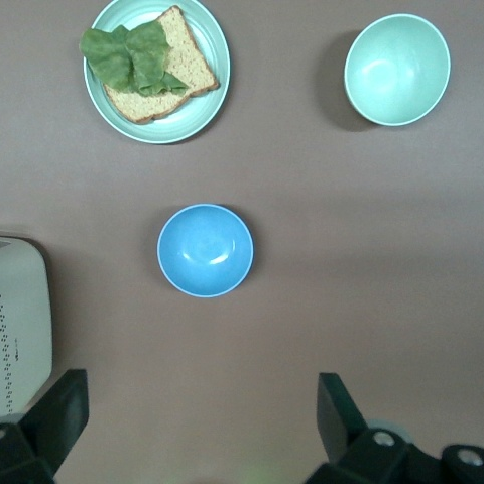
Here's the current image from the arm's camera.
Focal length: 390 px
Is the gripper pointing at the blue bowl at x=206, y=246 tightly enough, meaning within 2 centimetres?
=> no
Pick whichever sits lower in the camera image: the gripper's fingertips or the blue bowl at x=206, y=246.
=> the gripper's fingertips
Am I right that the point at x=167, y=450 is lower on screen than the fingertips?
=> yes
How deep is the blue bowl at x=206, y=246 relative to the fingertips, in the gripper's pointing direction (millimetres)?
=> 433 millimetres
